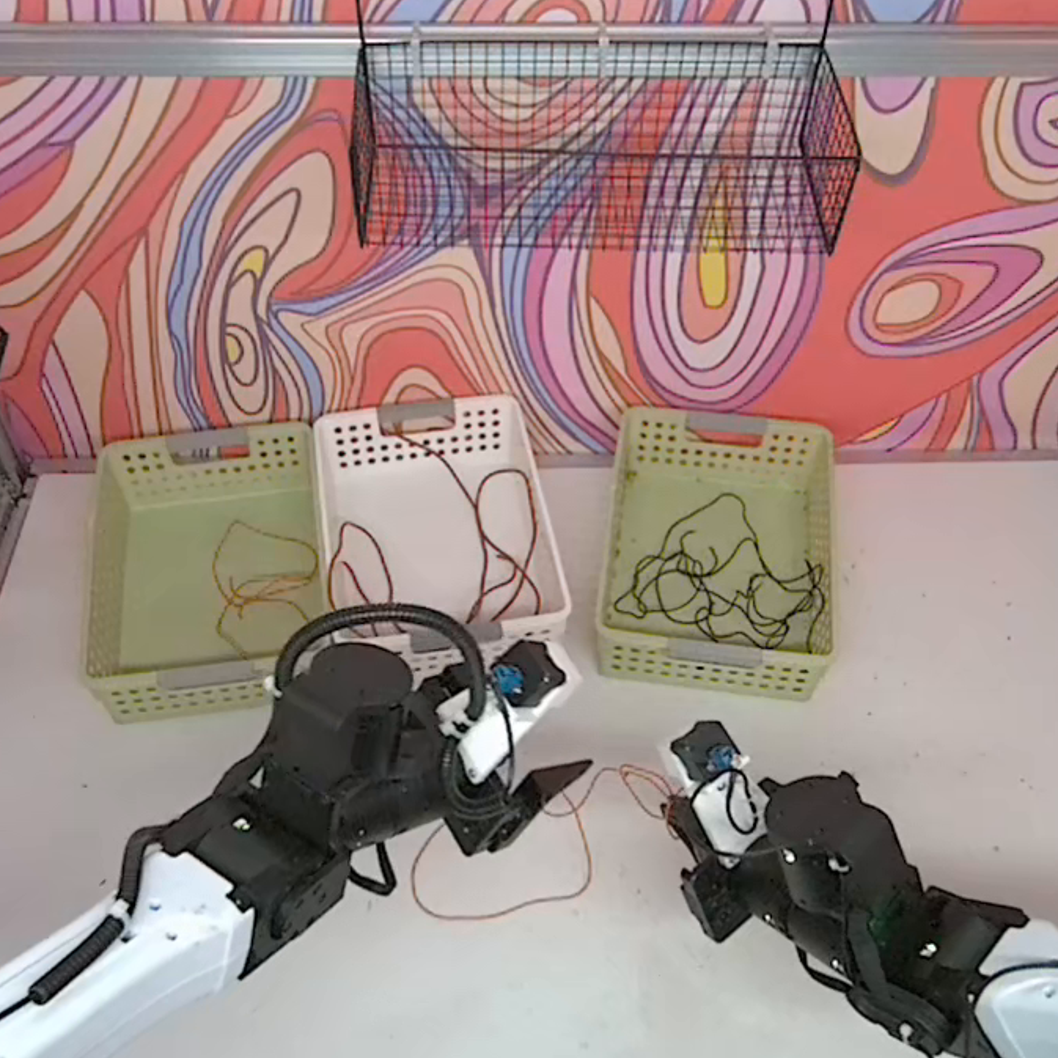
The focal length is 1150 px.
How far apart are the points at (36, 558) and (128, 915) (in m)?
0.722
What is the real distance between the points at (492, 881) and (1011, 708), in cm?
50.8
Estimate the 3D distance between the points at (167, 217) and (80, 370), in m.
0.214
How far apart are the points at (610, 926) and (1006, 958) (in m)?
0.362
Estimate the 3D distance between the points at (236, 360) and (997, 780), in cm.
82.8
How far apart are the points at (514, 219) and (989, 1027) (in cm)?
78.0
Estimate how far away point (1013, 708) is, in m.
1.055
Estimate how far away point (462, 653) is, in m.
0.608
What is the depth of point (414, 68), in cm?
91.4
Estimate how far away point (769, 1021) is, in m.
0.864
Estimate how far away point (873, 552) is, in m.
1.171
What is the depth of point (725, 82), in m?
0.976
